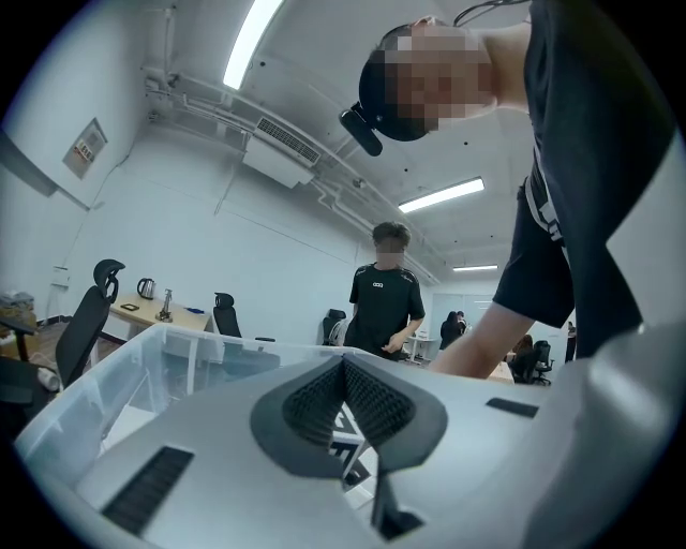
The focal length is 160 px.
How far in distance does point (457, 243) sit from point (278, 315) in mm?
5229

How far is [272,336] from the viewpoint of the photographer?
2.292 m

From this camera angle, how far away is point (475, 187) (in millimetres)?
1495

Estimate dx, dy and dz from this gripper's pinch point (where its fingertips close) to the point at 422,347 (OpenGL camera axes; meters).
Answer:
(2.495, -2.238, -4.470)

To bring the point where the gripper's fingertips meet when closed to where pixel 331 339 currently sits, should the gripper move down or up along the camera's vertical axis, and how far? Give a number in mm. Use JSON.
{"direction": "down", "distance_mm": 972}

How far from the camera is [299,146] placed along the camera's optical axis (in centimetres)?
168.3

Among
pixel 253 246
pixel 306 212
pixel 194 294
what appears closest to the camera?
pixel 194 294

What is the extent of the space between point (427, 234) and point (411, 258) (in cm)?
120.4

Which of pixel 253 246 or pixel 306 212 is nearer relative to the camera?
pixel 253 246

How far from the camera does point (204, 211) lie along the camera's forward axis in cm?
171.8

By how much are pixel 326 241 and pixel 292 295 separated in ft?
3.887

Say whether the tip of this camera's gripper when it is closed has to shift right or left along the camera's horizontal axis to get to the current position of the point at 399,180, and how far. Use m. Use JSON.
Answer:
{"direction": "right", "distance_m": 1.046}

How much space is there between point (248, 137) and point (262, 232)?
1435 millimetres

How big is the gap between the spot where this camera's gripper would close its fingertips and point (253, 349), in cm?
40.1

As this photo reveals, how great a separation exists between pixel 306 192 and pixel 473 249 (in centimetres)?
488.1

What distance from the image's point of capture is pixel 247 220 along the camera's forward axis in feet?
6.958

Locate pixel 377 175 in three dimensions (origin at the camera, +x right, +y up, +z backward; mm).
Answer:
(640, 1877, -2715)

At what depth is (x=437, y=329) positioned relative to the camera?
193.26 inches

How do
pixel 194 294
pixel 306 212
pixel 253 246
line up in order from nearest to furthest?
pixel 194 294, pixel 253 246, pixel 306 212

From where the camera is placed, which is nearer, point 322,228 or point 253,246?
point 253,246

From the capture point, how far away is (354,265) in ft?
11.279

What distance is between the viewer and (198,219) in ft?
5.504

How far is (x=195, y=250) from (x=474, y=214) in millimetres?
5193

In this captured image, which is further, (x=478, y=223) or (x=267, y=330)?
(x=478, y=223)

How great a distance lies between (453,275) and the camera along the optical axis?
5.103m

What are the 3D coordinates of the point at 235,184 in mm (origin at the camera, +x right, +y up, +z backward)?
(-1622, 1361, -1979)

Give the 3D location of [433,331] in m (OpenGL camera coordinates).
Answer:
(3.084, -1.934, -4.984)
